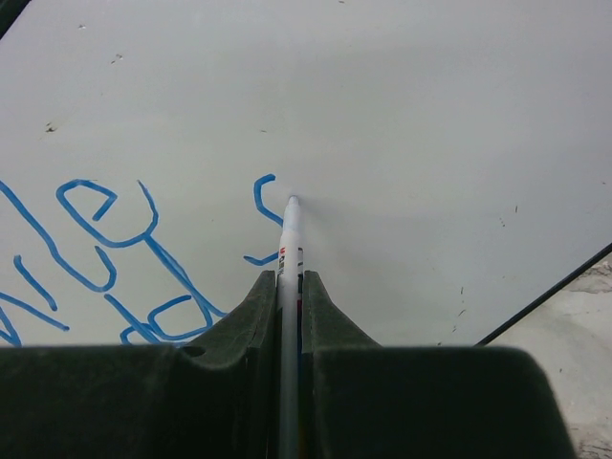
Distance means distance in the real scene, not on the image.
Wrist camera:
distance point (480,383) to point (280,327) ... 6.6 centimeters
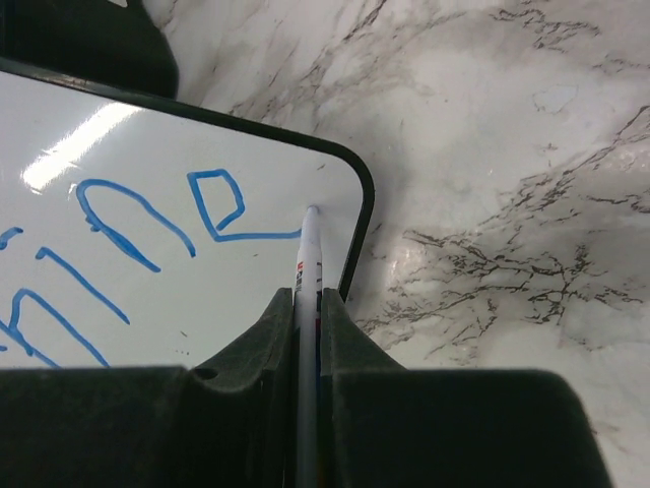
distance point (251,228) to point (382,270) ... 7.4 centimeters
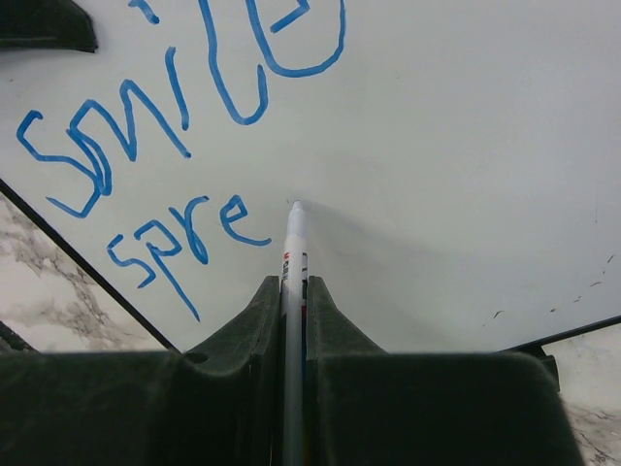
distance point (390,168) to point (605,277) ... 14.4 centimeters
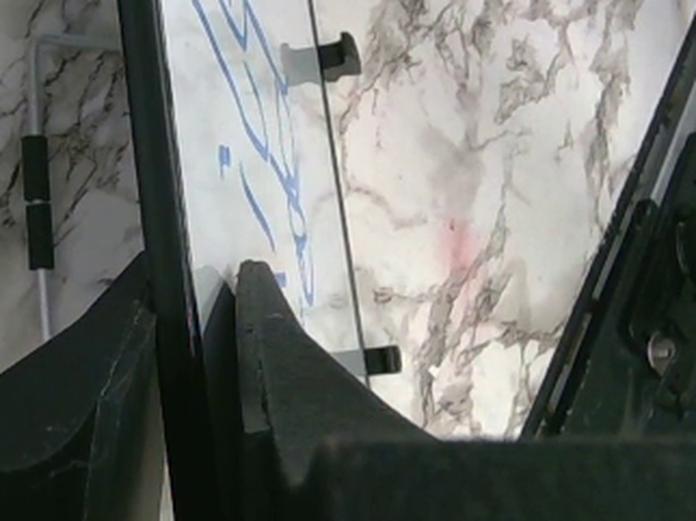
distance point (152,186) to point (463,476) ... 8.7 centimeters
